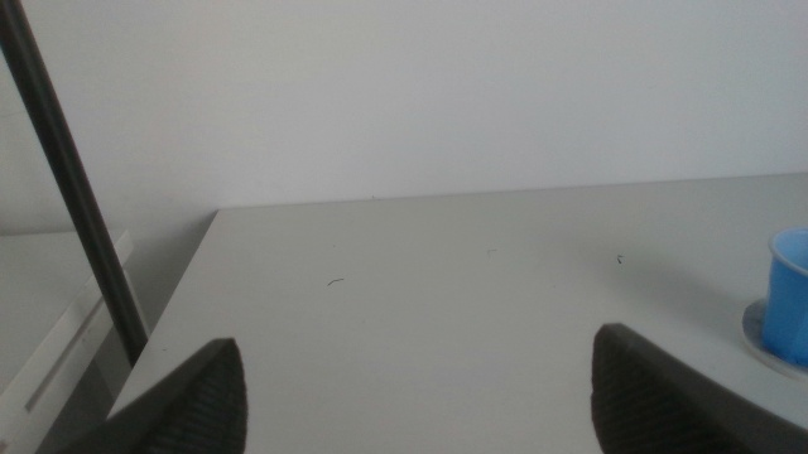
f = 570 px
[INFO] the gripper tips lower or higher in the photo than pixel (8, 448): higher
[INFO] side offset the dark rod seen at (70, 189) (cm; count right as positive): -22.2
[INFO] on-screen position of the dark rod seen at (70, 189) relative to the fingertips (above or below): above
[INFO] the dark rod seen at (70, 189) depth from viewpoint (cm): 37.6
